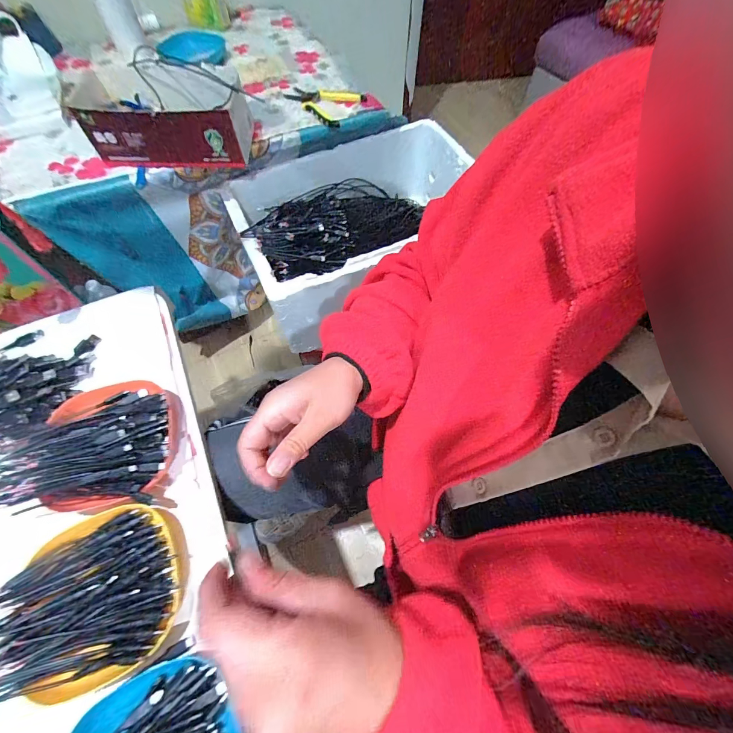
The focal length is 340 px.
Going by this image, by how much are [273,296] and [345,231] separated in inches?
8.10

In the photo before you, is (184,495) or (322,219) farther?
(322,219)

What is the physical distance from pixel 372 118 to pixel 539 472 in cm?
77.4

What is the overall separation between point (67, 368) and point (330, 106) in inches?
26.06

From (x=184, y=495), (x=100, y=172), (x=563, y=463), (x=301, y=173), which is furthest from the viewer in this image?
(x=301, y=173)

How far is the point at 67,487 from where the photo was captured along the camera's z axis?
1.117ft

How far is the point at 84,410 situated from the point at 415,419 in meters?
0.377

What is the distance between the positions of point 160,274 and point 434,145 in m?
0.713

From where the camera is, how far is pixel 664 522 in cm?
15.8

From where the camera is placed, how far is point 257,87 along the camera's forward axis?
0.707 m

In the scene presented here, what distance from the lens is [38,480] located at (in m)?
0.338

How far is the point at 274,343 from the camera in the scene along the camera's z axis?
3.464ft

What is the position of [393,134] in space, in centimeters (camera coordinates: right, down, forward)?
(6.1, -52.7, 76.5)

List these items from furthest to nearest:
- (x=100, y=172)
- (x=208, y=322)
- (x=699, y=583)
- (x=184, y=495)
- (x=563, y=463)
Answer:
(x=208, y=322) → (x=100, y=172) → (x=184, y=495) → (x=563, y=463) → (x=699, y=583)

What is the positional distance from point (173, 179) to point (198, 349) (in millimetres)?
537

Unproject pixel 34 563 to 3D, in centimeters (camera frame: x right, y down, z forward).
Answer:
(-31.0, 18.4, 31.5)

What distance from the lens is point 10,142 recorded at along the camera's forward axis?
24.47 inches

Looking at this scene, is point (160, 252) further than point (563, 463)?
Yes

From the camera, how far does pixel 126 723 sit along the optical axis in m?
0.274

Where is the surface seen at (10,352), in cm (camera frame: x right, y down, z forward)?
(-47.7, -1.9, 45.2)

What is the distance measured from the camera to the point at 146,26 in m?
0.790

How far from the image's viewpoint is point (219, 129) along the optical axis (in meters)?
0.546
